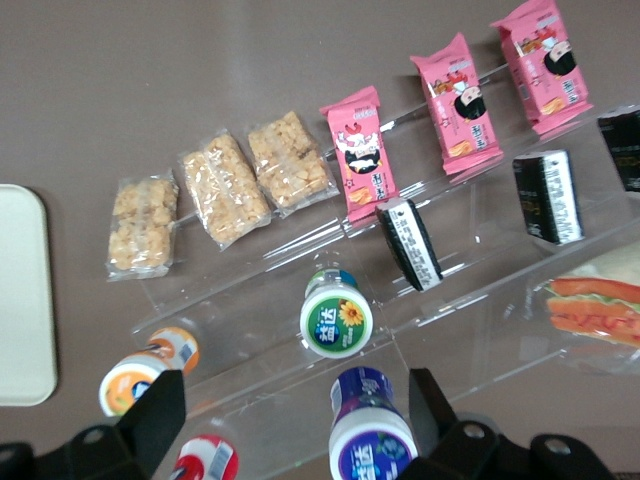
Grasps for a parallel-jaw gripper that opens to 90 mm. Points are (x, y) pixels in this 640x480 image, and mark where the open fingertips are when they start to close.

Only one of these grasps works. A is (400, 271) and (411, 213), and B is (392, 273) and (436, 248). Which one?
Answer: B

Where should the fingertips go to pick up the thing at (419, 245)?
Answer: [[379, 254], [433, 230]]

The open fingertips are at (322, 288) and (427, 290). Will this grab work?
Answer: No

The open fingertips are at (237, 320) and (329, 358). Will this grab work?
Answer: No

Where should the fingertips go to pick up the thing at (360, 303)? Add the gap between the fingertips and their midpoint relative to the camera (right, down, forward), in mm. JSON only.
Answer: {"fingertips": [[290, 315], [379, 307]], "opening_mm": 74, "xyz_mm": [9, 59, 318]}

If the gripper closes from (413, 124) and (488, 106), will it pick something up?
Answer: Yes

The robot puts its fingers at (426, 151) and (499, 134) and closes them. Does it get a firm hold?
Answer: Yes

